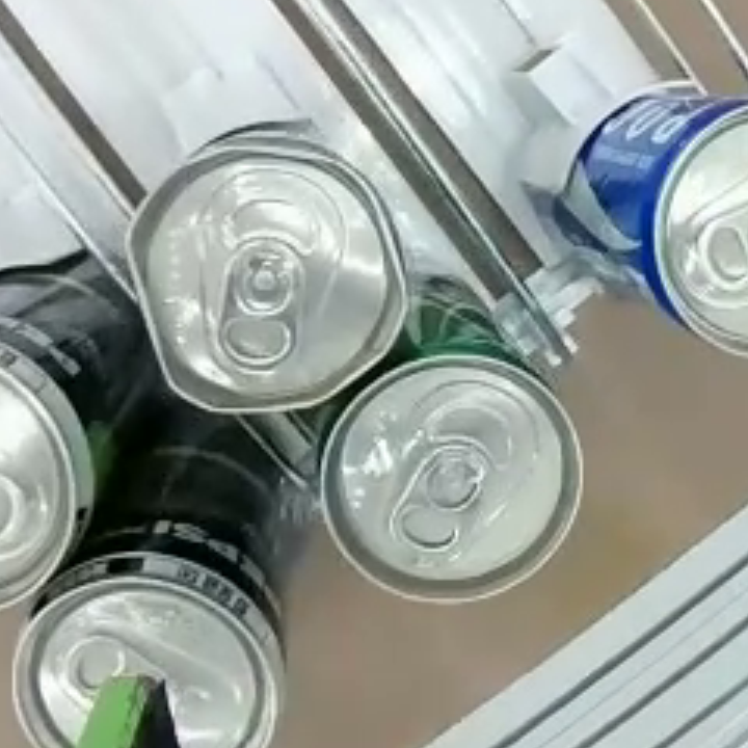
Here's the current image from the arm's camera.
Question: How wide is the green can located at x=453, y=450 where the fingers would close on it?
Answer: 49 mm

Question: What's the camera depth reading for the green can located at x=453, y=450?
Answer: 213 mm

